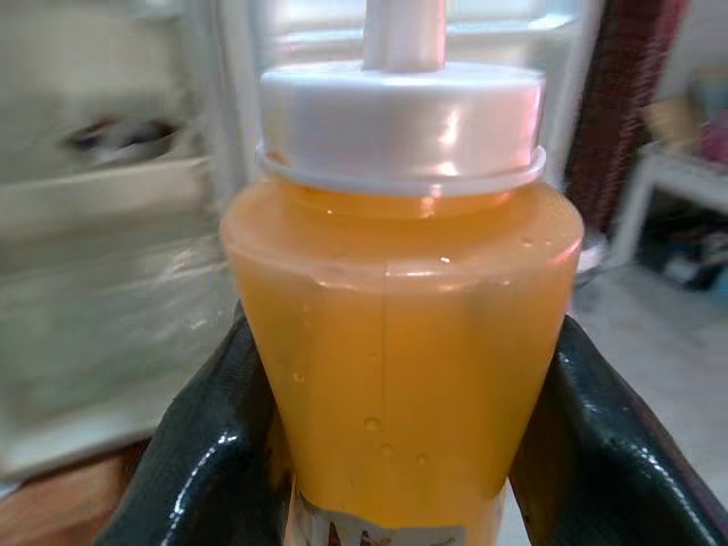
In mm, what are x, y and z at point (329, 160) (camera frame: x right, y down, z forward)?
(-4, -14, 58)

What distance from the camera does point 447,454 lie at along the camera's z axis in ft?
0.206

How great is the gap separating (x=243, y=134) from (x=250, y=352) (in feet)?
1.623

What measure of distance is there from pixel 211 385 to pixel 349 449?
0.82 inches

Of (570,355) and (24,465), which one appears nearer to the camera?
(570,355)

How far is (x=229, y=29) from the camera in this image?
0.444m

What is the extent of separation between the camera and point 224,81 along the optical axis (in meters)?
0.473

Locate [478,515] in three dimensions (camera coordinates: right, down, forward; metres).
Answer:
(0.018, 0.038, 0.070)

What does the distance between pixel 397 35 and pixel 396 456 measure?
0.056m

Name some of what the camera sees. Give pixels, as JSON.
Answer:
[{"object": "bottle", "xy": [394, 329]}]

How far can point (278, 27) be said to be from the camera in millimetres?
449

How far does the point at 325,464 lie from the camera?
6.5cm

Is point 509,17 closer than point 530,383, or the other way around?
point 530,383

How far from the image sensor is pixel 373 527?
68mm

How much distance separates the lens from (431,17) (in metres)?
0.058

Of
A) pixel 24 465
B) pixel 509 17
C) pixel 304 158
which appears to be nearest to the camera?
pixel 304 158

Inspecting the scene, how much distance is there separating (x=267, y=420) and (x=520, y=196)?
0.154ft

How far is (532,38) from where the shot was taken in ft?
1.521
